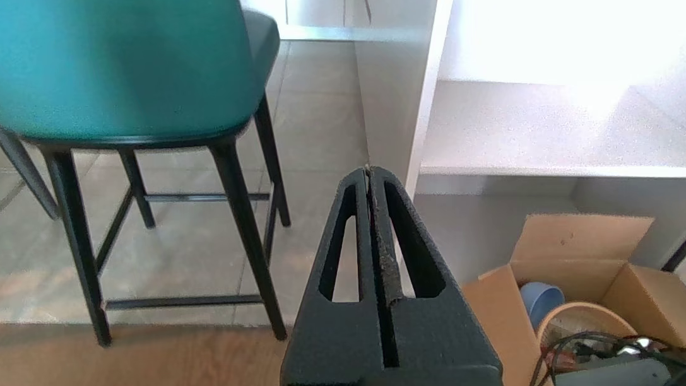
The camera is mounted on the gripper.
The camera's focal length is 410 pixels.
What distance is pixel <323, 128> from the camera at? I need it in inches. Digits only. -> 64.8
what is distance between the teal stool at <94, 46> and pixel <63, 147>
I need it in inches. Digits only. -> 7.7
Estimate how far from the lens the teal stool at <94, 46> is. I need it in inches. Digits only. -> 18.1
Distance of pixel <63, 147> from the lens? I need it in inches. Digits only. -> 22.7
